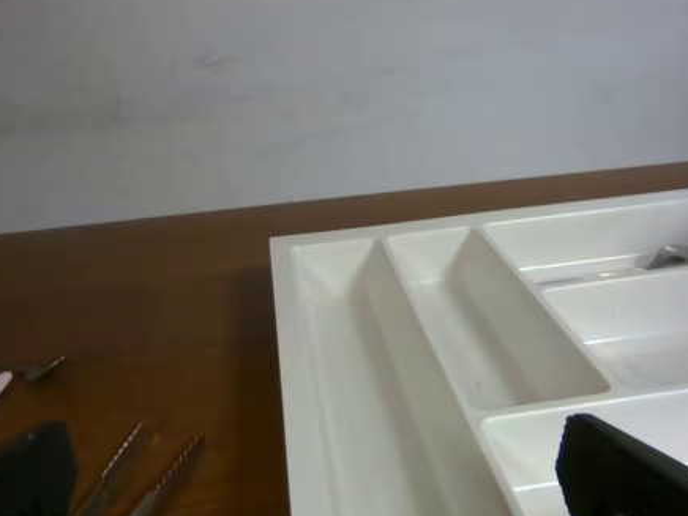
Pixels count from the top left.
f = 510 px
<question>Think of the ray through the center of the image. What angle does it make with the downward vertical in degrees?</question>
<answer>60</answer>
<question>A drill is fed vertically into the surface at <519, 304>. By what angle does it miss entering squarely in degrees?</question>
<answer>74</answer>
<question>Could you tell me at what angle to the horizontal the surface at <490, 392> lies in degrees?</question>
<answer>1</answer>
